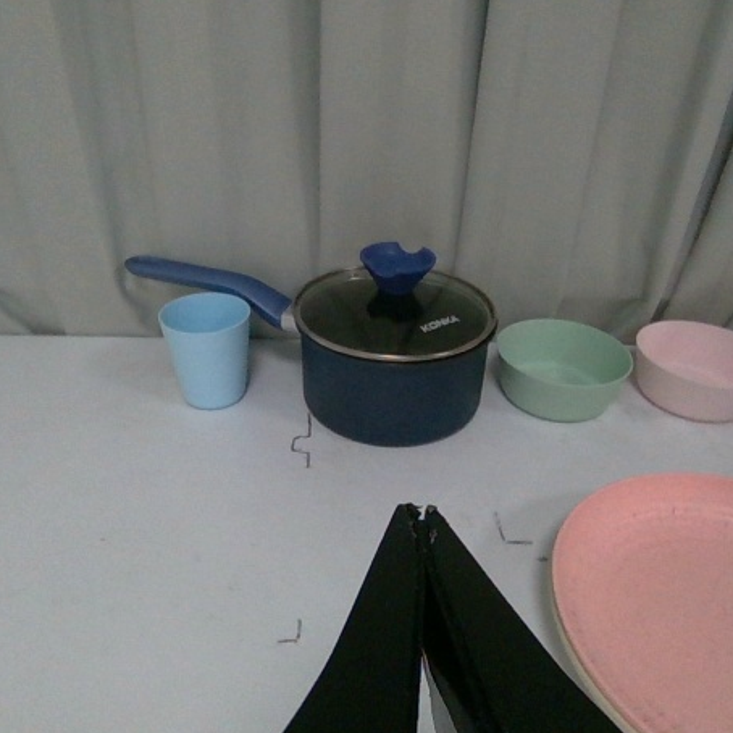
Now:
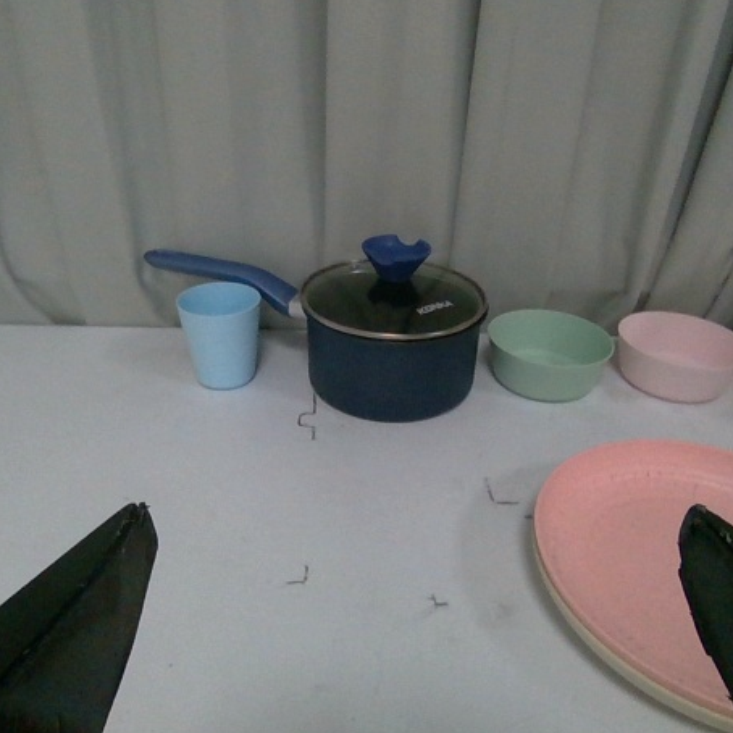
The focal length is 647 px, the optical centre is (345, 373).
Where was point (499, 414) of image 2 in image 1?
[509, 436]
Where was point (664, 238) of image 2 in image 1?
[686, 242]
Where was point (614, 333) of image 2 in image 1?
[631, 343]
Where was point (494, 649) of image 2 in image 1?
hidden
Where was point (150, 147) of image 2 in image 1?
[129, 147]
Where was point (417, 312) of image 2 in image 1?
[420, 329]
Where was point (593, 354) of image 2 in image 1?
[610, 370]
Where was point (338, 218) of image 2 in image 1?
[334, 223]
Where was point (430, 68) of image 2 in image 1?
[434, 59]
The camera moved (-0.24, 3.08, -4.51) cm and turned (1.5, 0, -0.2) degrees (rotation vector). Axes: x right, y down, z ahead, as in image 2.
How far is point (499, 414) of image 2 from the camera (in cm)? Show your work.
Match in image 1: (509, 436)
Lens distortion: small
Without the rotation = (509, 436) rotated by (-1.5, 0, 0.2) degrees = (509, 454)
Shift in y = 454 - 414 = 40 px
Pixels from centre = 454 - 373 = 81 px
Depth = (focal length * move down - pixels from centre * move ahead) / shift = (647 * 3.08 - 81 * (-4.51)) / 40 = (1992.76 - (-365.31)) / 40 = 2358.07 / 40 = 59.0 cm
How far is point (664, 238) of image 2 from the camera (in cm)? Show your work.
Match in image 1: (686, 242)
Lens distortion: small
Without the rotation = (686, 242) rotated by (-1.5, 0, 0.2) degrees = (685, 261)
Shift in y = 261 - 238 = 23 px
Pixels from centre = 261 - 373 = -112 px
Depth = (focal length * move down - pixels from centre * move ahead) / shift = (647 * 3.08 - (-112) * (-4.51)) / 23 = (1992.76 - 505.12) / 23 = 1487.64 / 23 = 64.7 cm
